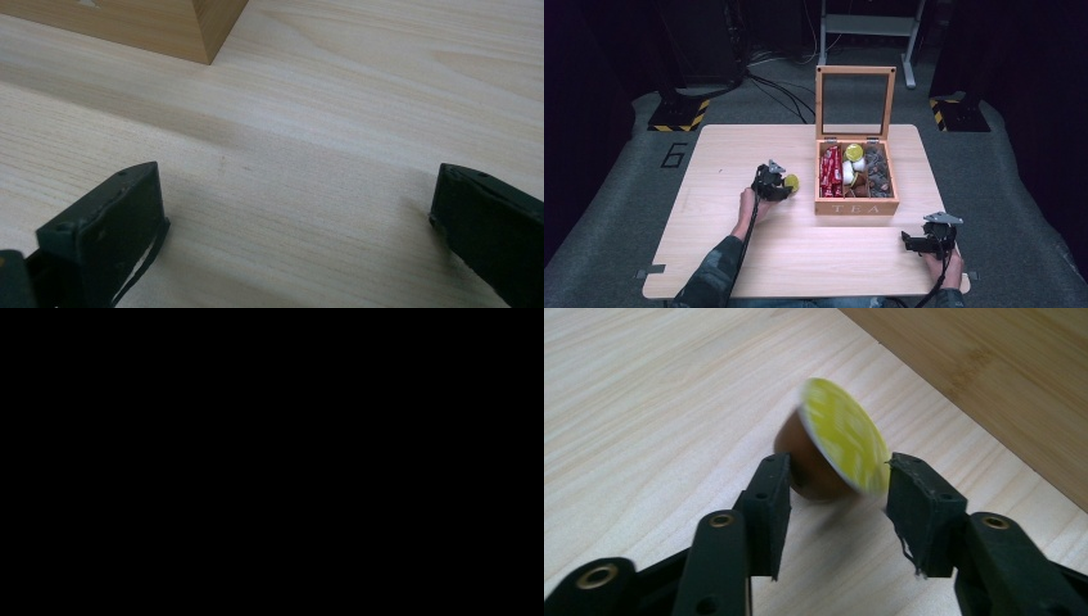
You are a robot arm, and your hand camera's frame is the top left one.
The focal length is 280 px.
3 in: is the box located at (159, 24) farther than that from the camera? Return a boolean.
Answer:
True
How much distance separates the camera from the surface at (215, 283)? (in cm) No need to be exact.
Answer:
9 cm.
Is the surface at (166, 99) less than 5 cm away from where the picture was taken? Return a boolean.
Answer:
False
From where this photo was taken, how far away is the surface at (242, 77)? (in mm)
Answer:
127 mm.
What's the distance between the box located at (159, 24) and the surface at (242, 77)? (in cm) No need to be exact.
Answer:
4 cm.
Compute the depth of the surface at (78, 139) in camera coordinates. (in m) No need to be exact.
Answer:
0.11 m.
